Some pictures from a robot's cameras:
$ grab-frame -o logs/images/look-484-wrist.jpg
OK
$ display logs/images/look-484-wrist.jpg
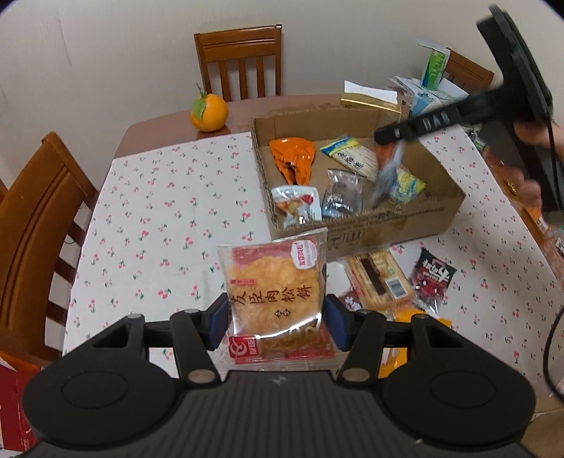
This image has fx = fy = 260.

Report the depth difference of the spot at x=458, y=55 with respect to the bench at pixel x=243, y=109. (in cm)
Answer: 38.5
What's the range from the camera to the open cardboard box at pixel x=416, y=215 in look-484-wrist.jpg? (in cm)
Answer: 27.8
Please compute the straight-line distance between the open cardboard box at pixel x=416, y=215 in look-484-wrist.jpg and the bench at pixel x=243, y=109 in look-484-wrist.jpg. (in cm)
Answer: 47.3
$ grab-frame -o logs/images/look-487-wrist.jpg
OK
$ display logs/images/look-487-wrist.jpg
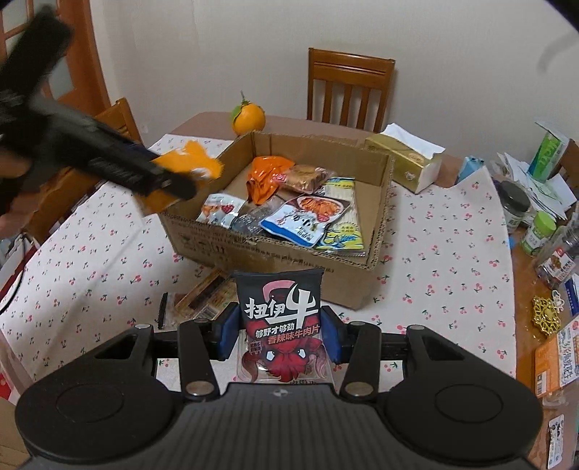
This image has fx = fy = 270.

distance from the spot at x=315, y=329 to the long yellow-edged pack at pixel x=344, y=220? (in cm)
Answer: 23.3
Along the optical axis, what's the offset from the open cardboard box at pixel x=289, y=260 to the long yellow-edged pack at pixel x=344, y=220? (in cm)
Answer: 7.4
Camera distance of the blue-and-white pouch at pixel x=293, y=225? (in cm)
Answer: 32.8
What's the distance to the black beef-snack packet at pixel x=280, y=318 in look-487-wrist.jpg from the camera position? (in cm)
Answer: 13.1
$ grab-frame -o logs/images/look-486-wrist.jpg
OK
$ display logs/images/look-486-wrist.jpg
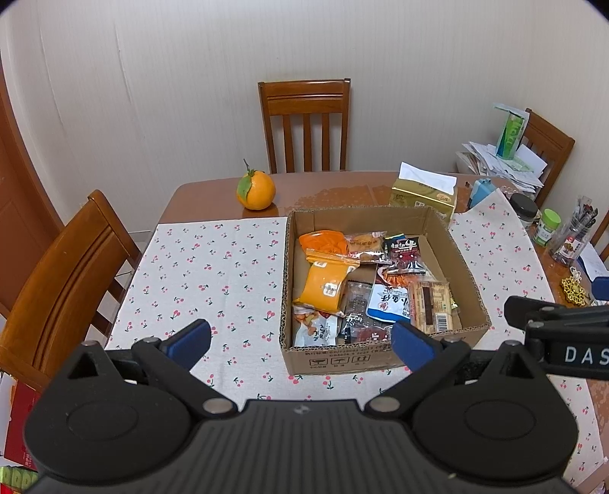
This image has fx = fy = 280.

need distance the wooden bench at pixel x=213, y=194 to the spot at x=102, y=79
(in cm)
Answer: 109.2
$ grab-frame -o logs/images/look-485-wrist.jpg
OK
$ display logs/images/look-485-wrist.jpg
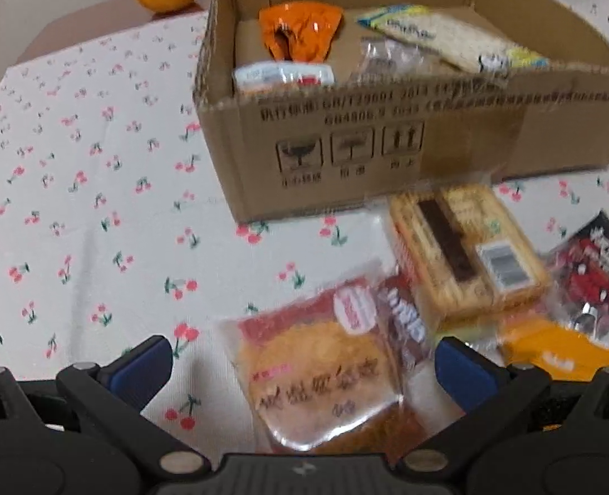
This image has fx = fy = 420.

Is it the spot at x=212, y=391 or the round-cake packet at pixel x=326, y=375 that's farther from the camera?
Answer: spot at x=212, y=391
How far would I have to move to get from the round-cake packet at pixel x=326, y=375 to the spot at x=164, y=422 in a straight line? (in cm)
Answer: 7.5
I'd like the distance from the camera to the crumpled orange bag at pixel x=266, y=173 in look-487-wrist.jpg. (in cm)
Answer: 41.8
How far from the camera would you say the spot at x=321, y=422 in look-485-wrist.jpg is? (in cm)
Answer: 13.5
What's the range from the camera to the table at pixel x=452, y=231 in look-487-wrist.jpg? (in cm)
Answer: 37.8
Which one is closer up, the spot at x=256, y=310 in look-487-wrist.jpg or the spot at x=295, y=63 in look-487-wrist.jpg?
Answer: spot at x=256, y=310 in look-487-wrist.jpg
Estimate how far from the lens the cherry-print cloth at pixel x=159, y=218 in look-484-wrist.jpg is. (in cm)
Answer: 36.0
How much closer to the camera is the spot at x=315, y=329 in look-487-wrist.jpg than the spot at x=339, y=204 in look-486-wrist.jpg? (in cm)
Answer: 46.4
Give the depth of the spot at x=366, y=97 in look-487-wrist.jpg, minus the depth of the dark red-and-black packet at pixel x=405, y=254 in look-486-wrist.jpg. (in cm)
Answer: 62.2
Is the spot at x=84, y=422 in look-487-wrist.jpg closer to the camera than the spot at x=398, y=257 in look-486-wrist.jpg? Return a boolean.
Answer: true
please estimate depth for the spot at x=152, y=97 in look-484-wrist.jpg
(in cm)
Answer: 106.2
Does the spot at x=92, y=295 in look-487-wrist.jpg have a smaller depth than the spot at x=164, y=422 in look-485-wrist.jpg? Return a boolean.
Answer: false
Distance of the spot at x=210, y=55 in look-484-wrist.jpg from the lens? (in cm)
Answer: 92.6
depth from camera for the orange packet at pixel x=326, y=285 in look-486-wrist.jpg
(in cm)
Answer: 35.6
